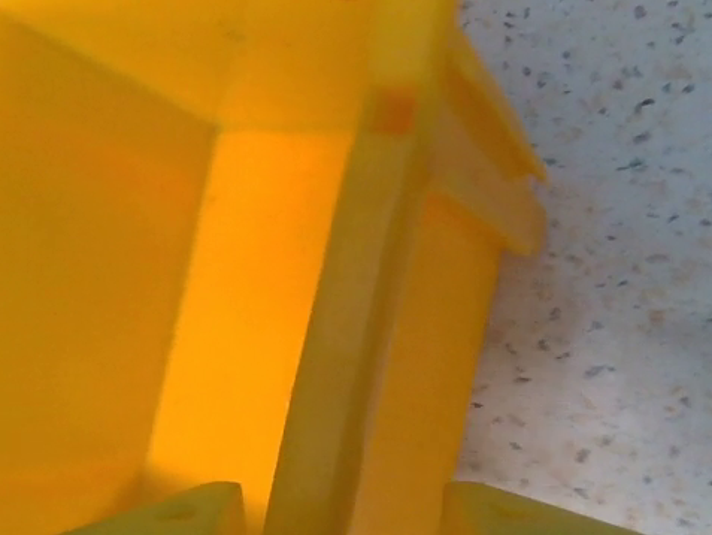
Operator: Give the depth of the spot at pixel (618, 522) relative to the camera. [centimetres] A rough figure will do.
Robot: 12cm
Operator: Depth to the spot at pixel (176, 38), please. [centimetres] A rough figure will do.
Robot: 13cm
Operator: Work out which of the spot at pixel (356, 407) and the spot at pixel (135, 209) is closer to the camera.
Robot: The spot at pixel (356, 407)
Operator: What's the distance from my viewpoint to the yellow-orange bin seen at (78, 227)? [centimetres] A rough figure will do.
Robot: 16cm
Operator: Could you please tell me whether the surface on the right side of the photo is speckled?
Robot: Yes, it has scattered dark and tan speckles.
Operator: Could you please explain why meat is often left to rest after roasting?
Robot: Resting lets the juices settle back through the meat, so less is lost when it is carved.
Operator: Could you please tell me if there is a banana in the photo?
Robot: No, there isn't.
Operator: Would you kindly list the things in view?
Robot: In view are a yellow-orange plastic bin, a pale speckled surface, and the tips of two gripper fingers at the bottom edge.
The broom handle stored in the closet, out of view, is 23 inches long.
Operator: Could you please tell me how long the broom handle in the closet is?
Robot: The broom handle is 23 inches long.
